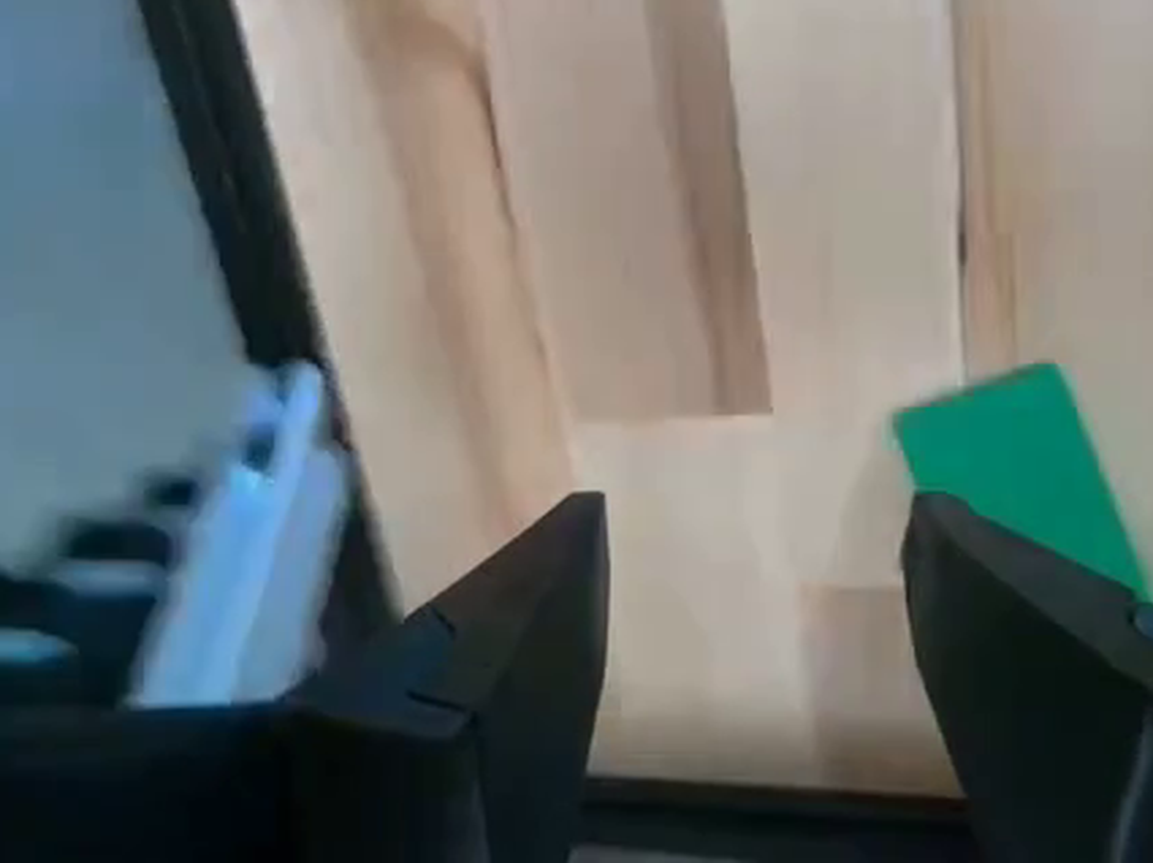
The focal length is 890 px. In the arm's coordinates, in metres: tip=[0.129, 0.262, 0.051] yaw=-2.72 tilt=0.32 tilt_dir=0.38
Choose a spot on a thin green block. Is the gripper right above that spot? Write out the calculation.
Thin green block: at (999, 446)
Spot straight below the gripper: (843, 370)
Error right in the image ≈ 0.029 m
Error up in the image ≈ -0.012 m
Image right, in the arm's axes = (cos(yaw), sin(yaw)) = (cos(-2.72), sin(-2.72)) = (-0.912, -0.409)
Image up, in the arm's axes = (-sin(yaw), cos(yaw)) = (0.409, -0.912)
Move = error right × image right + error up × image up = 0.029 × (-0.912, -0.409) + (-0.012) × (0.409, -0.912) = (-0.031, -0.001) m
New position = tip + move = (0.129, 0.262) + (-0.031, -0.001) = (0.098, 0.261) m
Distance to move = √((-0.031)² + (-0.001)²) = 0.031 m
Lined up (within 0.02 m)? 0.031 ≥ 0.02, so no
